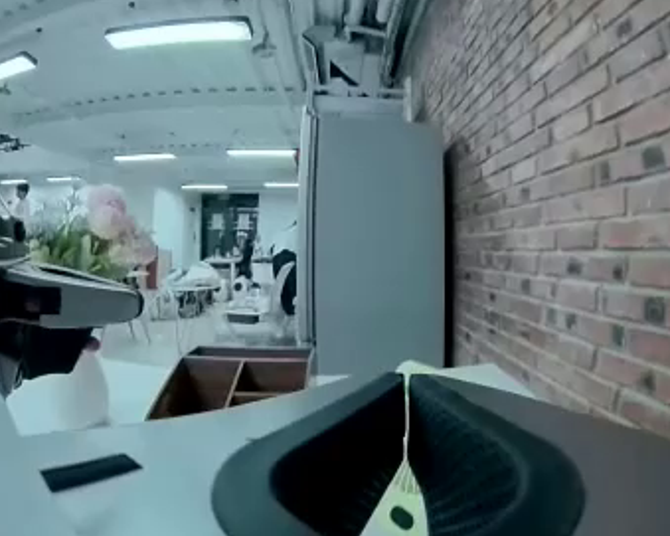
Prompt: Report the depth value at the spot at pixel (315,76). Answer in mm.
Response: The depth is 2459 millimeters.

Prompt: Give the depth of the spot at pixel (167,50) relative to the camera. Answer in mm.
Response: About 2616 millimeters.

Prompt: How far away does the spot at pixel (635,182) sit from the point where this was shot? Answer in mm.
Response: 310 millimeters or so.

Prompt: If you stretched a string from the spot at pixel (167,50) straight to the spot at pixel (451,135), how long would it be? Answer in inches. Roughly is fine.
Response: Approximately 128 inches.

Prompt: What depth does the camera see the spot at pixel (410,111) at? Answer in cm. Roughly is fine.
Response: 156 centimeters or so.

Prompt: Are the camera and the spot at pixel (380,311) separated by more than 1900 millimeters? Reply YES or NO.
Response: NO

